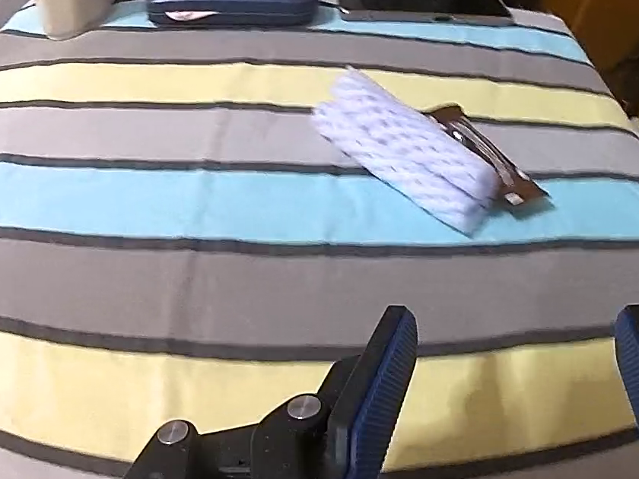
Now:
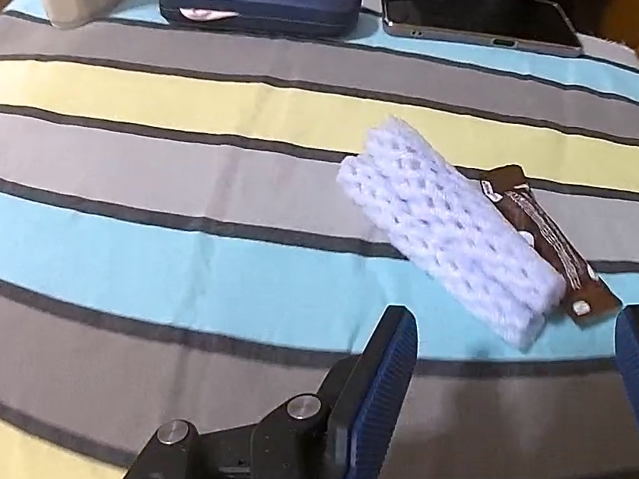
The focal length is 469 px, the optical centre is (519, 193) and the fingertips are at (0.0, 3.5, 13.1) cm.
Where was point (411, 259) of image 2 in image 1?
[373, 173]
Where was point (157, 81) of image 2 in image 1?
[154, 69]
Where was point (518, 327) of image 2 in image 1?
[460, 209]
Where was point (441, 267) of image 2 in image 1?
[397, 172]
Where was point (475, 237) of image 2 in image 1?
[421, 144]
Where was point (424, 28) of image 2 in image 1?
[374, 13]
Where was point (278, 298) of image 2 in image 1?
[270, 210]
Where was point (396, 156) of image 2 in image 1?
[357, 95]
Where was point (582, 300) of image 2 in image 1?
[514, 193]
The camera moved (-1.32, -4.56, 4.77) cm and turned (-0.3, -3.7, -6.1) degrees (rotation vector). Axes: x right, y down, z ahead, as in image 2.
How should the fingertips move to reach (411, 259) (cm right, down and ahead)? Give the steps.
In image 1: (373, 173)
Lens distortion: small
Corrected for the turn = (373, 173) rotated by (0.3, 3.7, 6.1) degrees = (409, 157)
Parallax in y = 157 - 259 = -102 px
Pixels from centre = 157 - 193 = -36 px
Depth = (focal length * move down - pixels from centre * move ahead) / parallax = (469 * (-4.56) - (-36) * 4.77) / (-102) = (-2138.64 - (-171.72)) / (-102) = -1966.92 / (-102) = 19.3 cm
Right of the camera: about -4.6 cm
Down from the camera: about 2.8 cm
From the fingertips = (right, down, depth) - fingertips = (-4.6, 2.8, 19.3) - (0.0, 3.5, 13.1) = (-4.6, -0.7, 6.2) cm
Between the fingers? no
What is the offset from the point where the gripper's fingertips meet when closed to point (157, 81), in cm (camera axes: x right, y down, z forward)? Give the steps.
In image 1: (154, 69)
Lens distortion: too large to triangulate
Depth: about 20.2 cm
Right of the camera: about -20.6 cm
Down from the camera: about -6.4 cm
From the fingertips = (right, down, depth) - fingertips = (-20.6, -6.4, 20.2) - (0.0, 3.5, 13.1) = (-20.6, -9.9, 7.1) cm
Between the fingers? no
